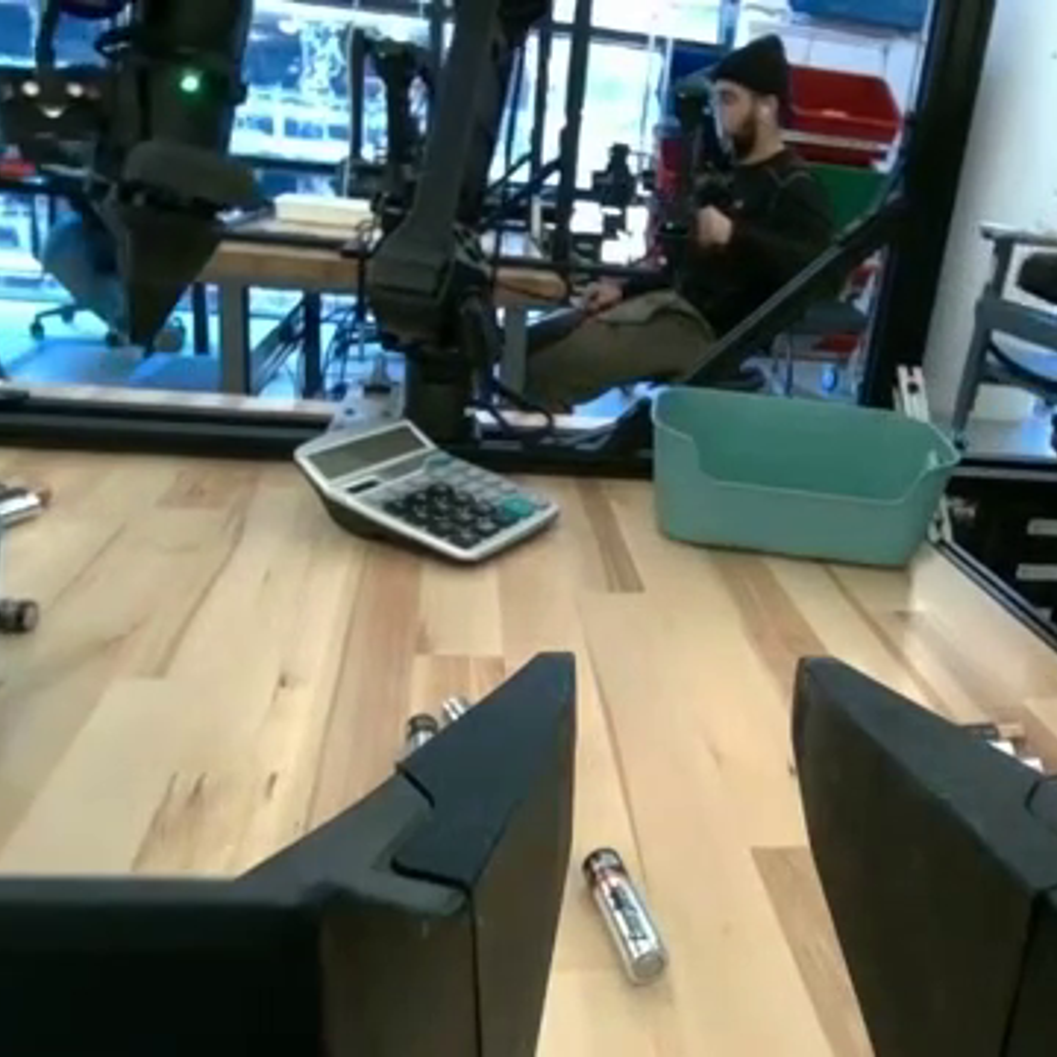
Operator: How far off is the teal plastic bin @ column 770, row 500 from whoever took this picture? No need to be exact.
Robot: That's 0.61 meters.
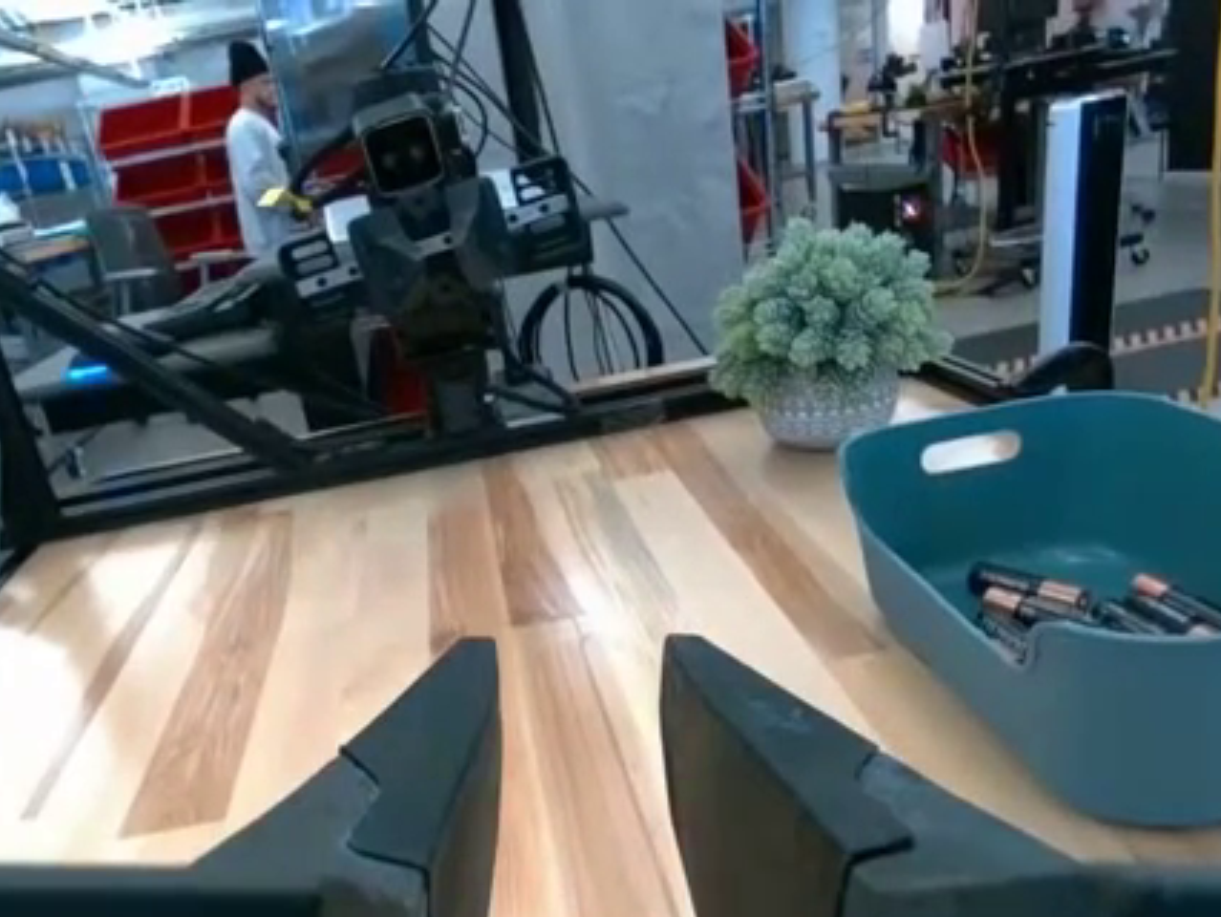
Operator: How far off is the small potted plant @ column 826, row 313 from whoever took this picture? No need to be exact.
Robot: That's 0.56 meters.
